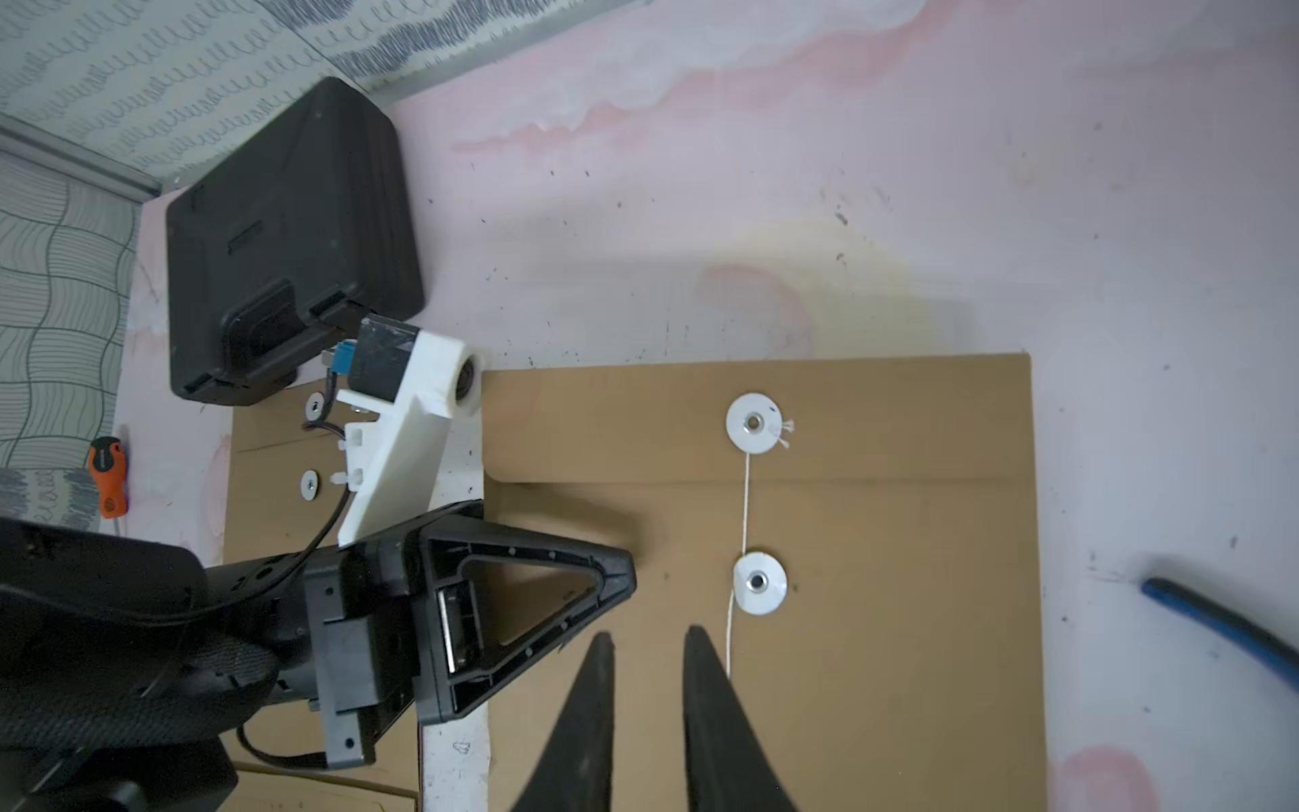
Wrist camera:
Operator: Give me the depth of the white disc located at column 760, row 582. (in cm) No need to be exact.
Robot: Maybe 20 cm.
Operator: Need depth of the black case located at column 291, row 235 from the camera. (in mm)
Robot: The black case located at column 291, row 235 sits about 348 mm away.
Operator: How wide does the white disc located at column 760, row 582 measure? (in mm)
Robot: Roughly 23 mm.
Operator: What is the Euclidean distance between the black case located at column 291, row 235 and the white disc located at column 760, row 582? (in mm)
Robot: 402 mm
